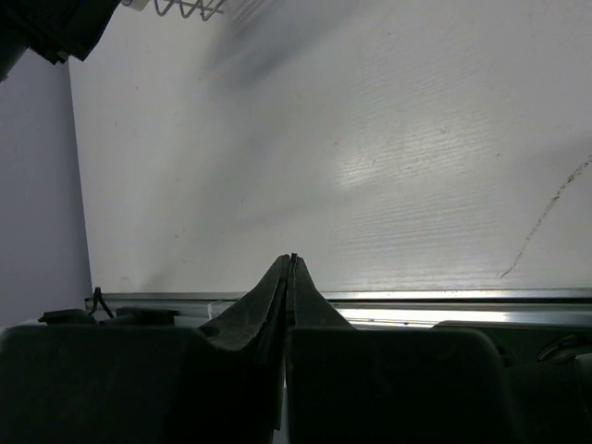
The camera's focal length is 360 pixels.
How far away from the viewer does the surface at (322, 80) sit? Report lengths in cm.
In camera coordinates, the surface at (322, 80) has a depth of 34.2 centimetres.
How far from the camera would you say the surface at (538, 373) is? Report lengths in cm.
The depth of the surface at (538, 373) is 13.1 centimetres.
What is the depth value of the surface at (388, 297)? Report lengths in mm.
Measured from the camera, the surface at (388, 297) is 309 millimetres away.
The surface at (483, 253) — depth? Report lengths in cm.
The range from the camera to the surface at (483, 253) is 25.7 centimetres.
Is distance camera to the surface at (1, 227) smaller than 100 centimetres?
yes
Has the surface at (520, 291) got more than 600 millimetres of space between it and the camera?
no
